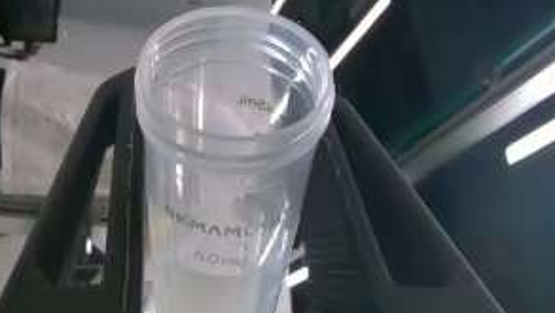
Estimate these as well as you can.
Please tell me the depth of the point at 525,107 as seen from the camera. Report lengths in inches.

130.9 inches

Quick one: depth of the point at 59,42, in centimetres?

347.2 centimetres

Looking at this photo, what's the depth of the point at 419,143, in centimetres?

386.5 centimetres

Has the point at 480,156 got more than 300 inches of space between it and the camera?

no

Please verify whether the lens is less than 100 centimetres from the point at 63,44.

no

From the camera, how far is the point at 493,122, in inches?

136.9 inches

